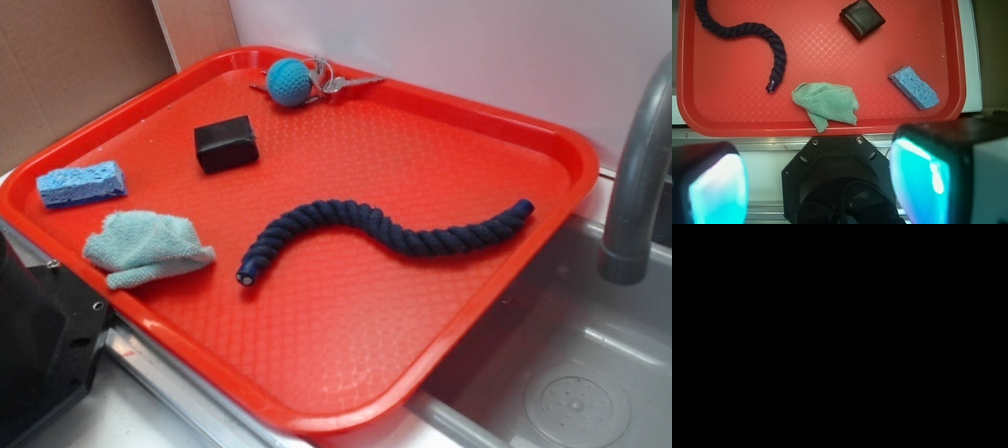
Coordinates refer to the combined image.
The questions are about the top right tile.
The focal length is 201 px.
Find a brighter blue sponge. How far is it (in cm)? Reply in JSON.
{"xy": [913, 87], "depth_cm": 26.6}
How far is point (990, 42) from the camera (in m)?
0.272
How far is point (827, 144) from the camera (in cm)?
25.8
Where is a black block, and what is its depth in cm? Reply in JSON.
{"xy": [861, 17], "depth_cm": 26.5}
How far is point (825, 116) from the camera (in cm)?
25.9
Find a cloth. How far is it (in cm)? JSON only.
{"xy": [826, 103], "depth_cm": 25.4}
